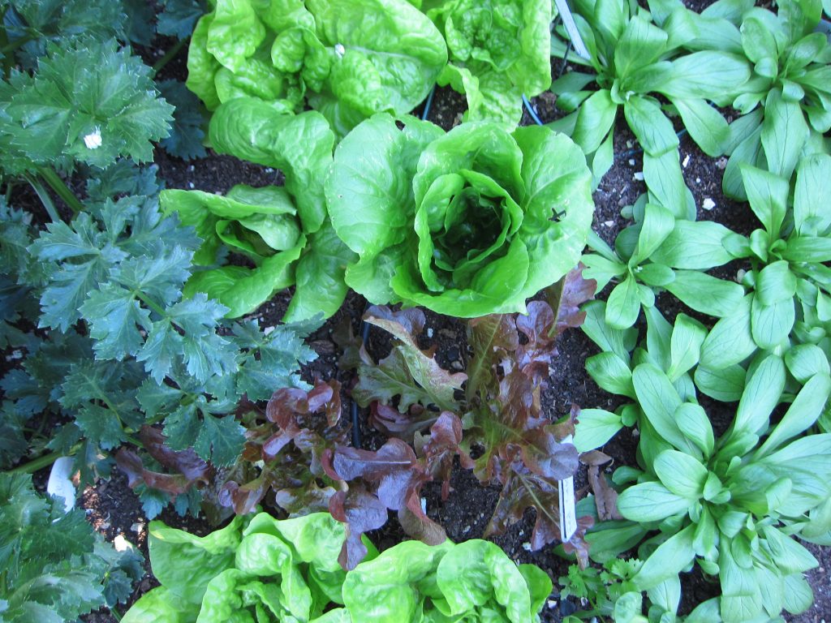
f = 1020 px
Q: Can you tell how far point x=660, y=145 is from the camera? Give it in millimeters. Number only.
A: 986
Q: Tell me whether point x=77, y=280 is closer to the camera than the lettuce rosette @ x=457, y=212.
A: yes
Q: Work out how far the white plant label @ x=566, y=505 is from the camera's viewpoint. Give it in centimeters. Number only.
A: 81.3
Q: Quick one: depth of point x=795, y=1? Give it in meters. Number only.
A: 1.019
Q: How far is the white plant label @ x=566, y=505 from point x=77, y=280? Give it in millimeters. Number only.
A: 412
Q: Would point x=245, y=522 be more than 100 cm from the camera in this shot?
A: no
